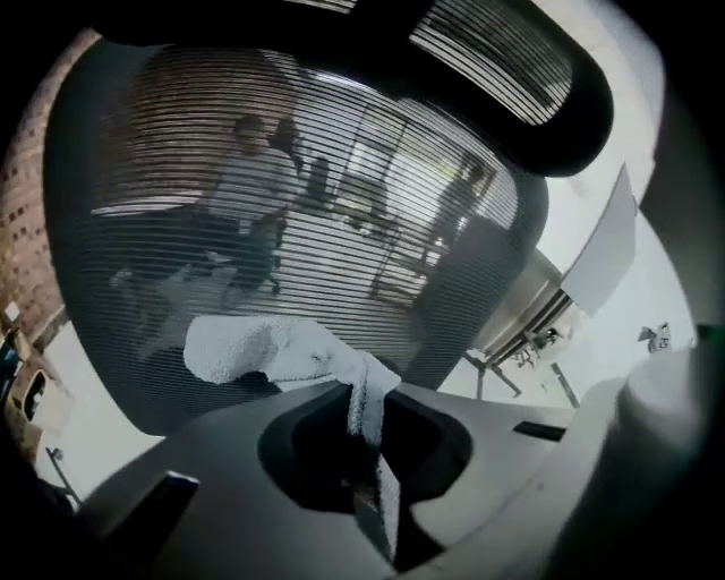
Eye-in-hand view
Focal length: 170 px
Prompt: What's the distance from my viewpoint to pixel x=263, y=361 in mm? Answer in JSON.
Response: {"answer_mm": 102}

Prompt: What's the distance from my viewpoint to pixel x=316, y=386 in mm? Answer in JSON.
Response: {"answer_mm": 92}

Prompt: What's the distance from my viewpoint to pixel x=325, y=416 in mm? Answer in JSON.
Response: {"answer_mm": 75}

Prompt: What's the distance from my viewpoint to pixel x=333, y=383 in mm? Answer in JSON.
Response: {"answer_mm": 96}

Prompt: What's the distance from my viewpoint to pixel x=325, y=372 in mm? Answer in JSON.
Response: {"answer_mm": 101}

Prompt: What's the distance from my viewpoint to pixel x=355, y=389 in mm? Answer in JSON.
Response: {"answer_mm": 95}

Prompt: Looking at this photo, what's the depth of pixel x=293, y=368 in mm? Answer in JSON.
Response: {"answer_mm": 103}

